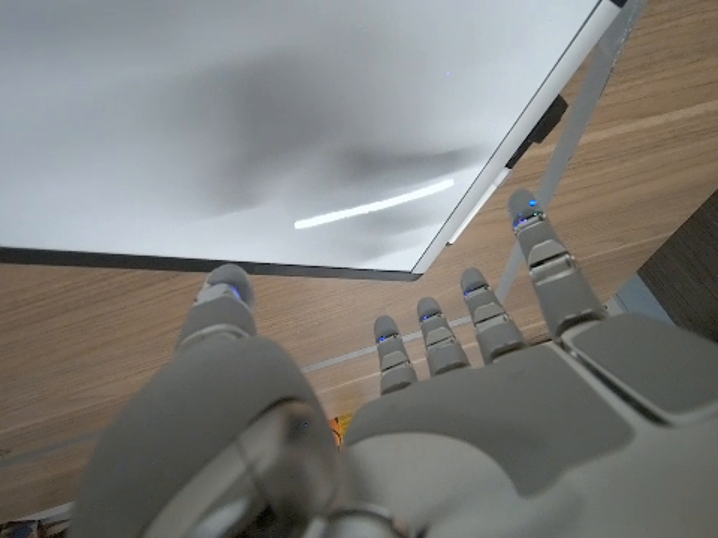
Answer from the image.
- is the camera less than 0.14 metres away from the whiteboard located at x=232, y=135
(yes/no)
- no
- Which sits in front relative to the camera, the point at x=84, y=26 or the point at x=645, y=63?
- the point at x=84, y=26
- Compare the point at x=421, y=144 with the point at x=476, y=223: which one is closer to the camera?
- the point at x=421, y=144
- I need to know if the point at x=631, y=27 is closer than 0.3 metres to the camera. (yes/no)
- yes
